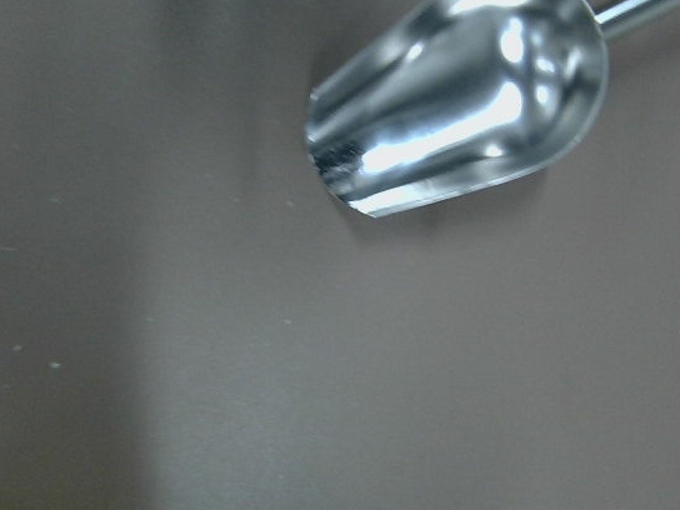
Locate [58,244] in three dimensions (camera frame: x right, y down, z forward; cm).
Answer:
(-14.0, -0.5, 29.2)

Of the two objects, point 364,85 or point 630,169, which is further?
point 630,169

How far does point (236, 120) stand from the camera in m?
0.299

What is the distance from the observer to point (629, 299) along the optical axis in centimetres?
34.1

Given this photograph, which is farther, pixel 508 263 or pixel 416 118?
pixel 508 263

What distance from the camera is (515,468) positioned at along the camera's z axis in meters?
0.341

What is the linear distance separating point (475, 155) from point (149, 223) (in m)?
0.170

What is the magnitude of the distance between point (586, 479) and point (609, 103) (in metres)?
0.226

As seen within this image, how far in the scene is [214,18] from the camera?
0.293 m

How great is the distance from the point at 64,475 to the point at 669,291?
35.8cm

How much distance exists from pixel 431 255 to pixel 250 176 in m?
0.107

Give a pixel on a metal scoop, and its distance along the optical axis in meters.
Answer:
[456,89], 0.290 meters

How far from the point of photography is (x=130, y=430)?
1.004ft

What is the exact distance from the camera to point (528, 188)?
0.325m

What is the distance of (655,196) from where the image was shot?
0.337 meters

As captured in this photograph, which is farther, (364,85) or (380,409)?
(380,409)

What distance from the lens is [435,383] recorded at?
328 millimetres

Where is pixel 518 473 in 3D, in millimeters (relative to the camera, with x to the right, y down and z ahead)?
(107, 131, 341)
